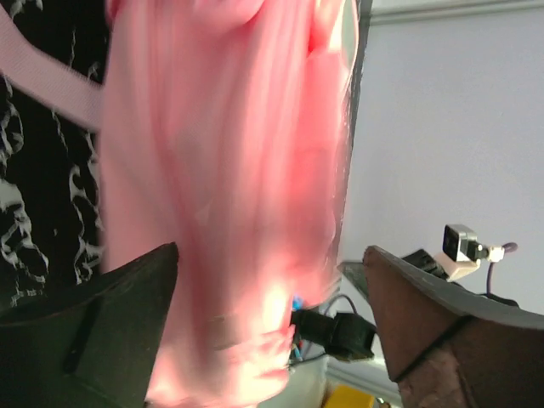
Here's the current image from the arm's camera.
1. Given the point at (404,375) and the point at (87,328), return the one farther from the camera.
the point at (404,375)
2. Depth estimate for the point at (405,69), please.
34.8 inches
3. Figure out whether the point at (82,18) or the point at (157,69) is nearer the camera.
the point at (157,69)
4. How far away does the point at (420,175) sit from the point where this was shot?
34.4 inches
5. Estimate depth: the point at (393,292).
4.3 inches
